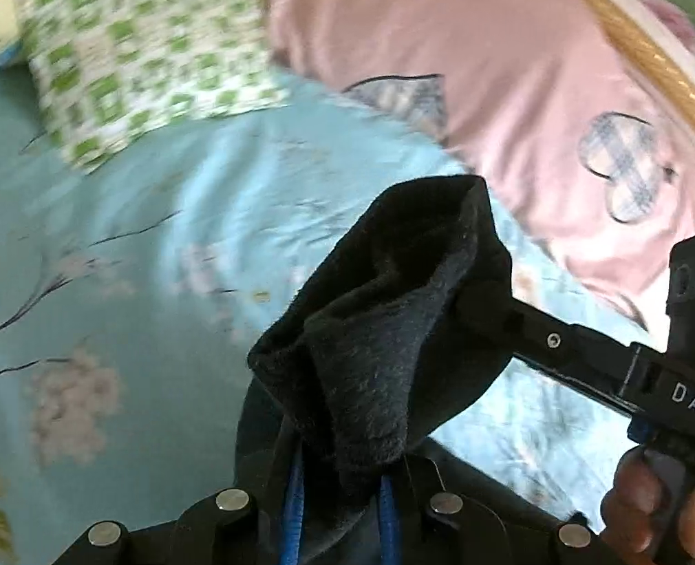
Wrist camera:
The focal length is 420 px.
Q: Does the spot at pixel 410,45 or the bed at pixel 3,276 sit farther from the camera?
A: the spot at pixel 410,45
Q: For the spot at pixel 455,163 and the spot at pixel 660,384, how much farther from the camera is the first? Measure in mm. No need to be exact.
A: about 524 millimetres
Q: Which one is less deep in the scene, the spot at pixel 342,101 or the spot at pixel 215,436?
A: the spot at pixel 215,436
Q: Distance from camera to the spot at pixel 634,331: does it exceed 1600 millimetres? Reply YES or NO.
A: NO
